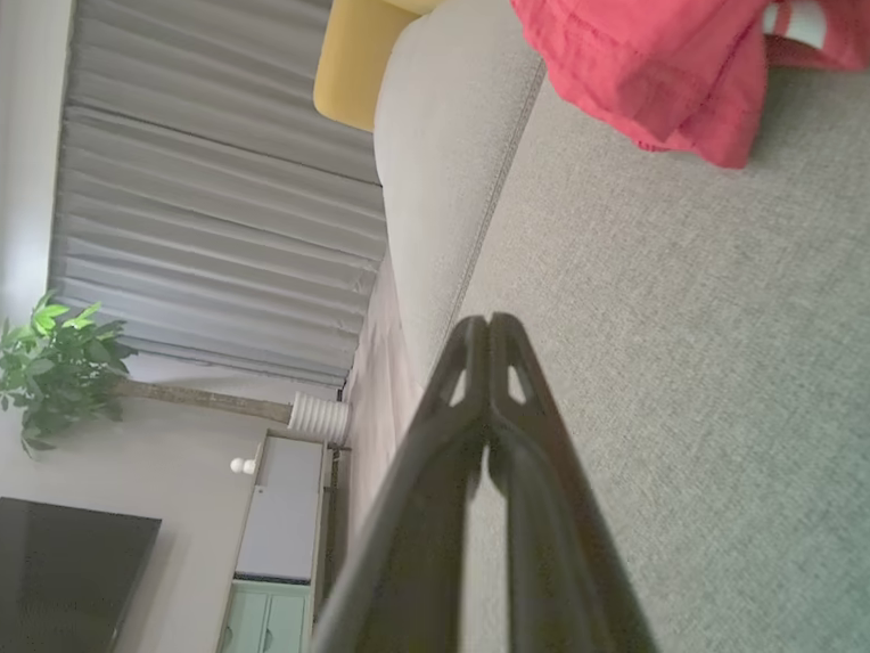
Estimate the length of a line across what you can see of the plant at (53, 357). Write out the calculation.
Actual size: about 68.8 cm
Endpoints: (34, 309), (80, 420)
Size in the image = sqrt((80 - 34)^2 + (420 - 309)^2) = 120 px
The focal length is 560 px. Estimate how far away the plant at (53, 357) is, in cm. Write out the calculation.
Distance = focal length * actual size / size in the image = 560 * 68.8 / 120 = 321.1 cm
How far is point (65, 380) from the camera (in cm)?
310.5
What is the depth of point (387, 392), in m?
2.675
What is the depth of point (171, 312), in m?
3.850
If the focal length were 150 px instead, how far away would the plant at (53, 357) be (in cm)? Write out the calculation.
Distance = focal length * actual size / size in the image = 150 * 68.8 / 120 = 86.0 cm
